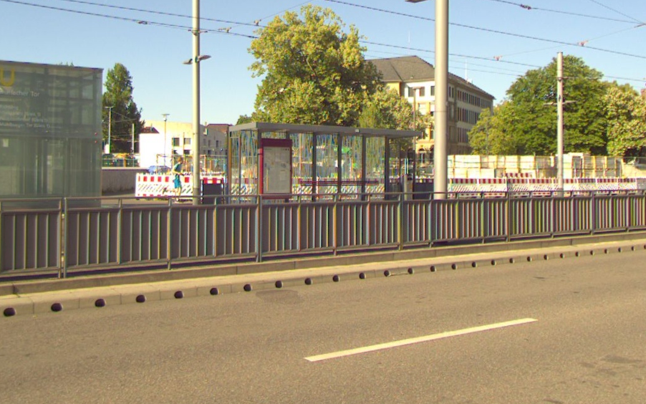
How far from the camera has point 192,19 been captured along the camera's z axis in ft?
64.0

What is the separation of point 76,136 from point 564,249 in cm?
1362

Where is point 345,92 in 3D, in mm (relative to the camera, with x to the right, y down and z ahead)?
(2623, -12594, 73482)

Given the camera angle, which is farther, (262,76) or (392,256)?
(262,76)

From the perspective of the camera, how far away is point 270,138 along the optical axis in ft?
70.6

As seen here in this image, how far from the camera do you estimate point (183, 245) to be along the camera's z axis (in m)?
8.31

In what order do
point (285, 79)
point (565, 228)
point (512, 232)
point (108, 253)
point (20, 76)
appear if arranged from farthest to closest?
point (285, 79), point (20, 76), point (565, 228), point (512, 232), point (108, 253)

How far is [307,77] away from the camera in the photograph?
230 feet

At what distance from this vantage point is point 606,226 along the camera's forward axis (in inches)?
593

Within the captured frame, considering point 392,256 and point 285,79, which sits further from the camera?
point 285,79

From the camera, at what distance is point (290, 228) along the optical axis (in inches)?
371

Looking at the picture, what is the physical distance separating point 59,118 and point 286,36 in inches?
2288

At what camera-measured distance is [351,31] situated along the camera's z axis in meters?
75.4

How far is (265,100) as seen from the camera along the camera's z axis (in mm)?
74710

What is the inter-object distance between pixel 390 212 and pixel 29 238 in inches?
230

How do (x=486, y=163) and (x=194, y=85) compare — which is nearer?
(x=194, y=85)

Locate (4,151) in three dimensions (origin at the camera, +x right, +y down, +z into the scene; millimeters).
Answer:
(-9023, -1340, 16474)

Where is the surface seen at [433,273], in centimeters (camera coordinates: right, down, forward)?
(164, 101, 963)

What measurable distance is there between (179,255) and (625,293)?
5774 millimetres

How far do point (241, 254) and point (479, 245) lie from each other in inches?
196

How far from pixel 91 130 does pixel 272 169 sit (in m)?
6.48

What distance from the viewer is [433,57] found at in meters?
11.4

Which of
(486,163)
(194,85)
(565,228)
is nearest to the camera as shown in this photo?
(565,228)
